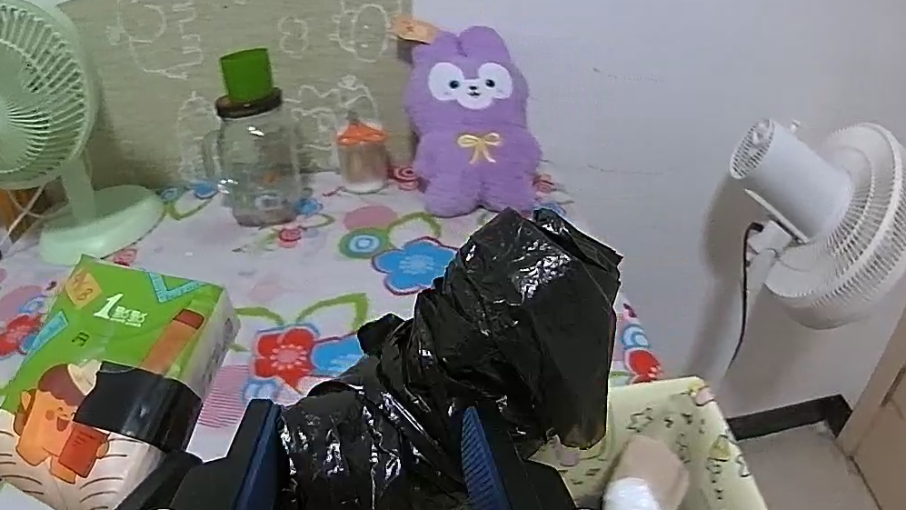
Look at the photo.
the black plastic bag at pixel 514,327 is the destination; in depth from the camera, the white floor fan goes closer
In this shot, the vertical image direction of the black plastic bag at pixel 514,327 with respect to the white floor fan is down.
The black plastic bag at pixel 514,327 is placed, relative to the white floor fan, to the left in this shot.
For the white floor fan to get to the purple plush, it must be dragged across the image to the left.
The black plastic bag at pixel 514,327 is the target; the vertical direction the purple plush needs to travel in the image is down.
